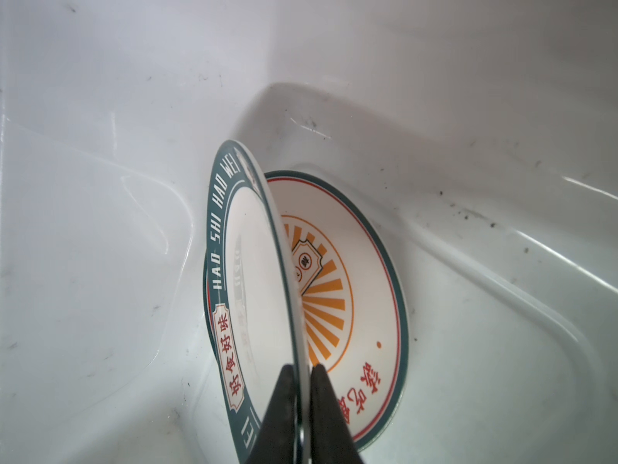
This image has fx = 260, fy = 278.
Question: between the spot at pixel (62, 158) and the spot at pixel (130, 283) which is further from camera
Answer: the spot at pixel (130, 283)

Question: Tell me which of the spot at pixel (401, 255) and the spot at pixel (33, 313) is more distant from the lens.
Answer: the spot at pixel (33, 313)

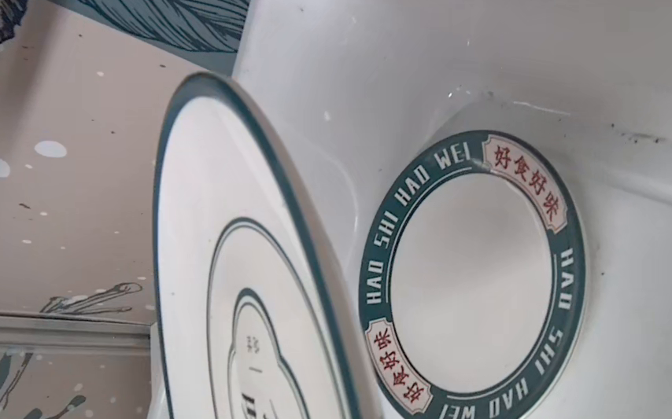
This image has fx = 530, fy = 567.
Question: between the spot at pixel (291, 11) and the spot at pixel (164, 184) which is further from camera
Answer: the spot at pixel (291, 11)

Question: Tell me which of the spot at pixel (106, 226) and the spot at pixel (367, 95) is more distant from the lens.
Answer: the spot at pixel (106, 226)

